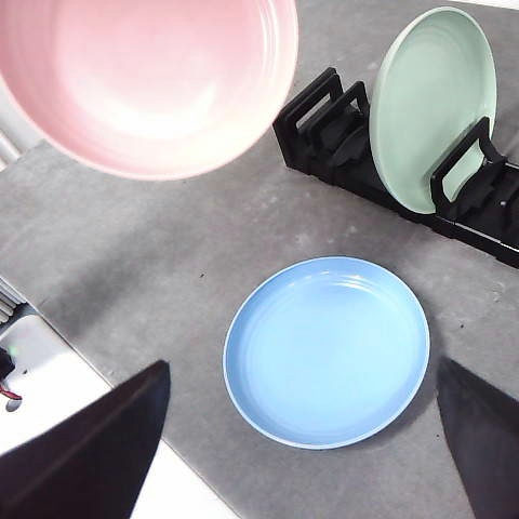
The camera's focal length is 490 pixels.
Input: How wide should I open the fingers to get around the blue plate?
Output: Approx. 196 mm
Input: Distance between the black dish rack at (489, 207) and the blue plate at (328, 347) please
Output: Approx. 230 mm
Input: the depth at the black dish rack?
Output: Approx. 522 mm
